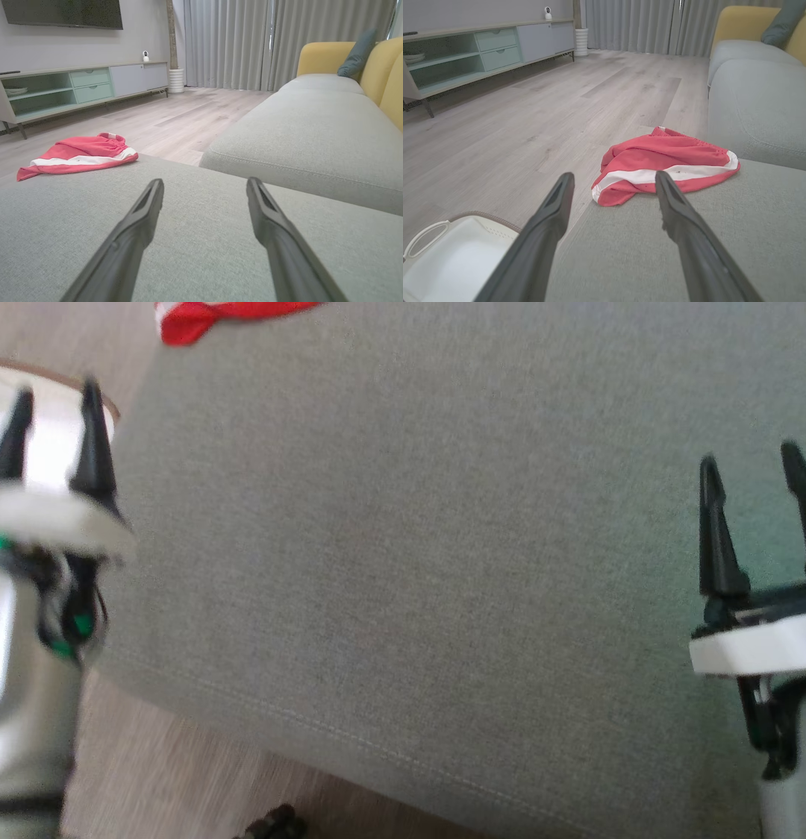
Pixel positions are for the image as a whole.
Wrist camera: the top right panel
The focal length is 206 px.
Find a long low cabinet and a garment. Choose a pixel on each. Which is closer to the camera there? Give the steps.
Long low cabinet: pixel (449, 54), depth ≈ 152.1 cm
Garment: pixel (663, 163), depth ≈ 35.0 cm
Comparison: 35.0 < 152.1
Closer: garment
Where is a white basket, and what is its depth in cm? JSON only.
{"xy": [454, 260], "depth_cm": 50.4}
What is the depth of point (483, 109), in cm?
150.2
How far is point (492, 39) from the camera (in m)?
1.651
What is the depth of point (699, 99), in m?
1.681
